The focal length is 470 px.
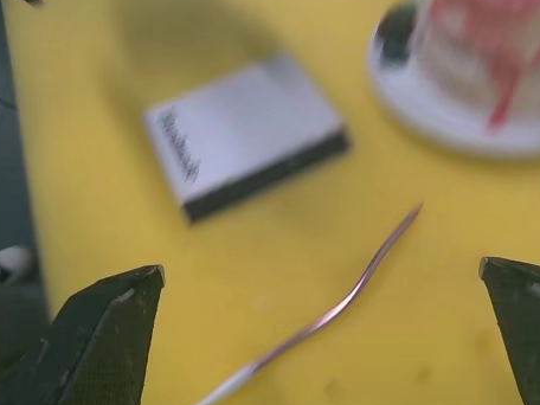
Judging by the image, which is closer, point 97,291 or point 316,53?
point 97,291

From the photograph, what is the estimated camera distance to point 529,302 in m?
0.081

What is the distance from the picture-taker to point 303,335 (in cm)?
17.3

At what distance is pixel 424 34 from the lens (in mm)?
209

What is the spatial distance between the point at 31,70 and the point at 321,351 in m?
0.246

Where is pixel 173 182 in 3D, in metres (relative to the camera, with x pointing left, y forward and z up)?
(0.044, 0.215, 0.009)

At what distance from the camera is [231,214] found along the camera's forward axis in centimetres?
20.9

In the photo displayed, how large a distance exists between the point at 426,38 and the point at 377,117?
42mm

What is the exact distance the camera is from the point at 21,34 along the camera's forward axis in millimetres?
317

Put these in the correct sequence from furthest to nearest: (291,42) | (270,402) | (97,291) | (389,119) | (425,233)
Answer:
(291,42)
(389,119)
(425,233)
(270,402)
(97,291)

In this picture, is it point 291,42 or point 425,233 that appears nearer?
point 425,233

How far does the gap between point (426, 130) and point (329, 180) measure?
0.048 m

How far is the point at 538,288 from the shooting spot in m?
0.079

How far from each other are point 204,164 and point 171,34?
0.116 metres

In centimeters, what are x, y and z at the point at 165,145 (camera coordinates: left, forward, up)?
(5.0, 22.9, 2.7)

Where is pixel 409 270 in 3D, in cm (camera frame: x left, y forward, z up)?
(-5.4, 18.0, -2.7)

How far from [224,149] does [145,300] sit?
139 millimetres

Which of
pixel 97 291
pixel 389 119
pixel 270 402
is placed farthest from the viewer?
pixel 389 119

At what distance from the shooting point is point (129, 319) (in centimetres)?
8.2

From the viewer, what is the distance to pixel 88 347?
0.066 metres

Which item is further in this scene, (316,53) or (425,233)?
(316,53)

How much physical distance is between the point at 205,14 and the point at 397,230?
192 mm

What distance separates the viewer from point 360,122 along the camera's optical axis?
0.231 m
